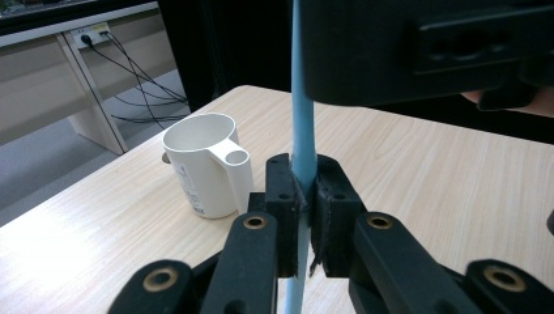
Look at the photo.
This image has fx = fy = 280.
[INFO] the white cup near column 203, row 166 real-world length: 5 inches
